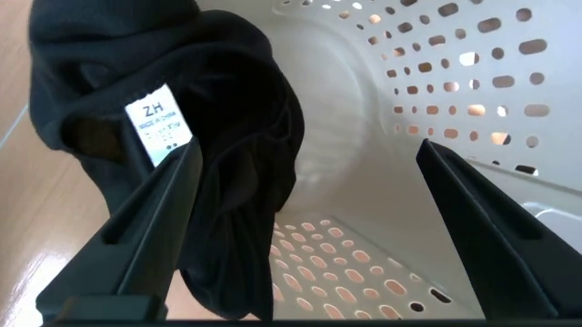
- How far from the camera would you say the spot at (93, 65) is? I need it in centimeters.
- approx. 12.3cm
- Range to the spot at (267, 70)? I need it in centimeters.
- approx. 16.4cm
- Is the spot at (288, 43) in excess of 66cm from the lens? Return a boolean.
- false
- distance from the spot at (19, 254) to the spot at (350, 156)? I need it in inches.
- approx. 20.8in
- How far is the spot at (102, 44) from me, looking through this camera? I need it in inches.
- approx. 4.7in
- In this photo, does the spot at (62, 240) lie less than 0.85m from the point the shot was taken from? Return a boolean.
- true
